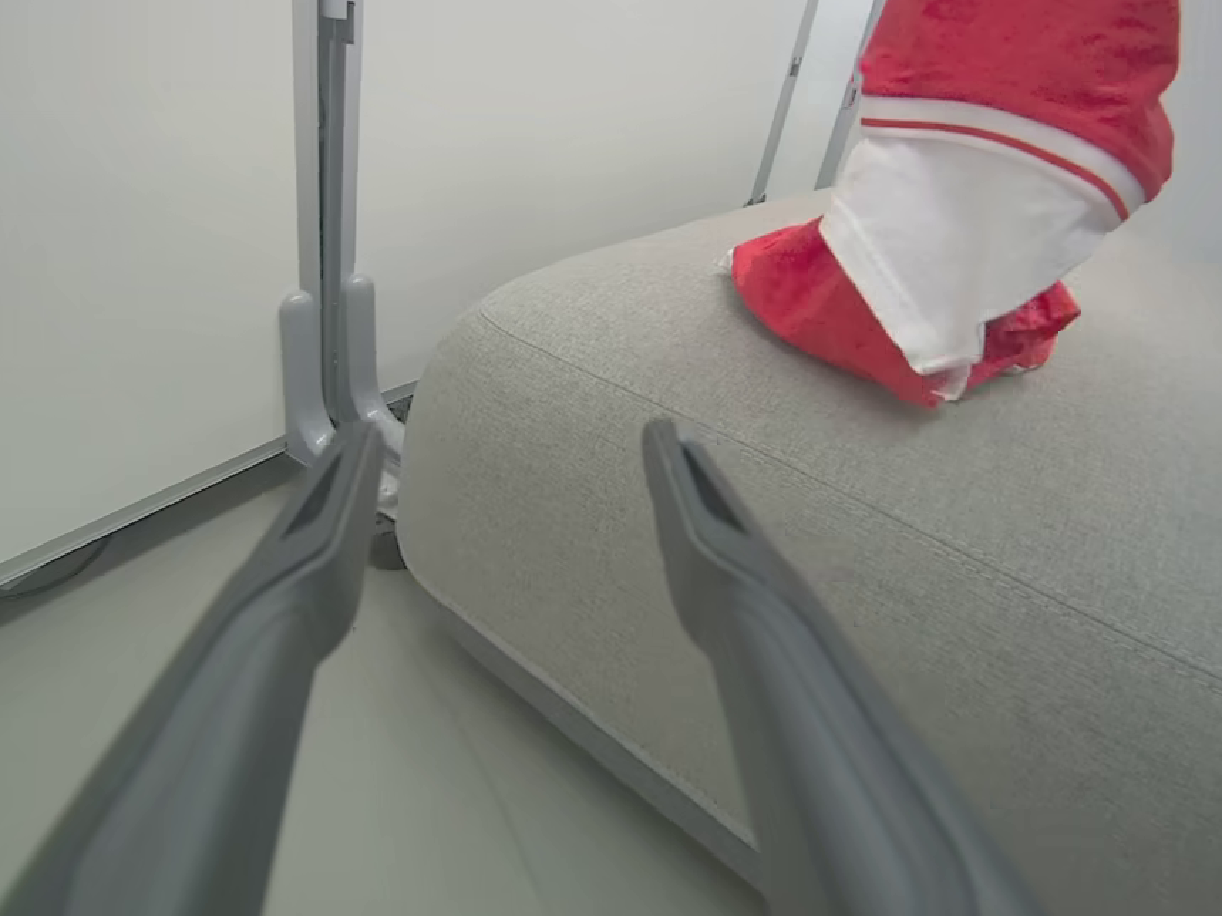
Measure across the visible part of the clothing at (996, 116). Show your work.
Actual size: about 14.8 cm
Endpoints: (867, 45), (1148, 201)
Apparent size = sqrt((1148 - 867)^2 + (201 - 45)^2) = 321 px
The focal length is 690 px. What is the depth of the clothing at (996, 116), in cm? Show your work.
Depth = focal length * actual size / apparent size = 690 * 14.8 / 321 = 31.8 cm
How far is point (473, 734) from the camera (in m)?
0.563
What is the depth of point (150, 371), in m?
0.590
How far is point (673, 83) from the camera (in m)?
1.040
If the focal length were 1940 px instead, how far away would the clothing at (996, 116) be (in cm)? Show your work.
Depth = focal length * actual size / apparent size = 1940 * 14.8 / 321 = 89.4 cm
